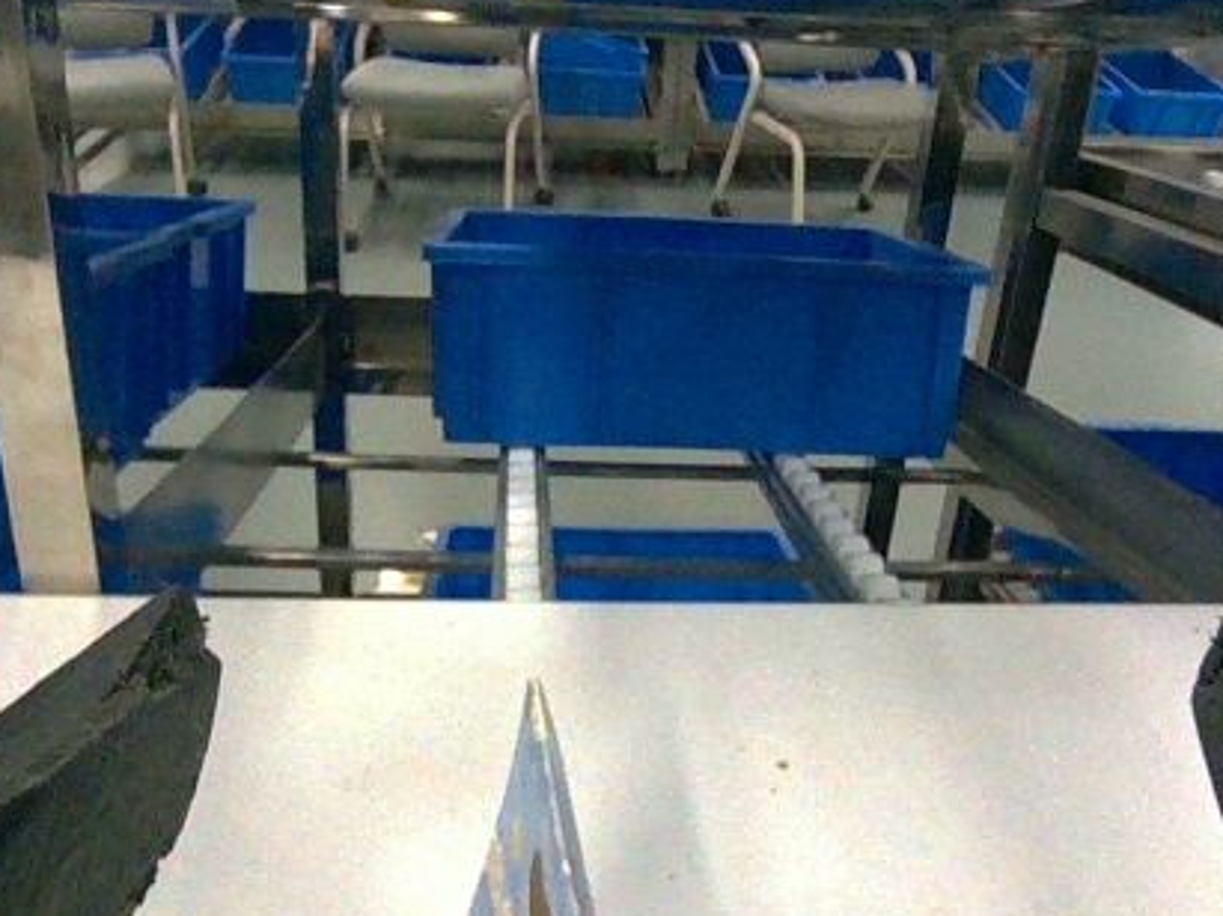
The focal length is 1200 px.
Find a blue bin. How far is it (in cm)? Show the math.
Pixel: (587, 328)
Edge pixels: (433, 325), (962, 341)
Apparent size = √((962 - 433)² + (341 - 325)²) = 529 px
Real size ≈ 44.7 cm
Depth = focal length × real size / apparent size = 1200 × 44.7 / 529 = 101.4 cm
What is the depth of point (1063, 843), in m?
0.47
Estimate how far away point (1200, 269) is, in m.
0.95
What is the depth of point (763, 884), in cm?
44.1
